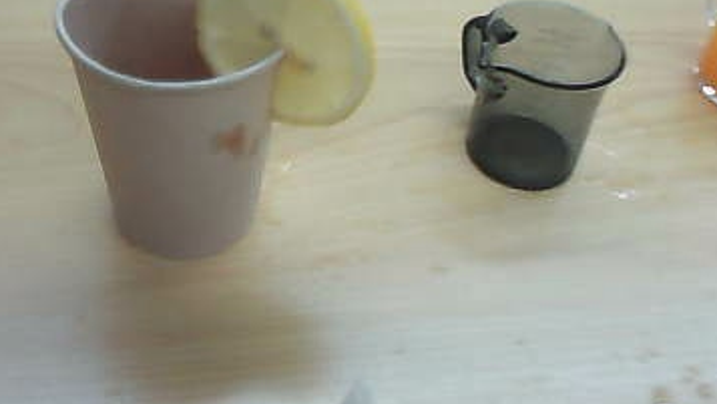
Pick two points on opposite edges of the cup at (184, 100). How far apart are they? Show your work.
Actual span ≈ 6.2 cm
Edge pixels: (93, 129), (273, 73)
Span in pixels = √((273 - 93)² + (129 - 73)²) = 189 px
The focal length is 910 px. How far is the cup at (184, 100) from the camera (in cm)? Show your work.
Distance from the camera = focal length × actual span / span in pixels = 910 × 6.2 / 189 = 29.9 cm
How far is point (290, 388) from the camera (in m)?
0.30
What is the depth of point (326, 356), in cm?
31.1
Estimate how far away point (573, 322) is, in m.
0.34
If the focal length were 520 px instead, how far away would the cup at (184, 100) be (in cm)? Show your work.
Distance from the camera = focal length × actual span / span in pixels = 520 × 6.2 / 189 = 17.1 cm
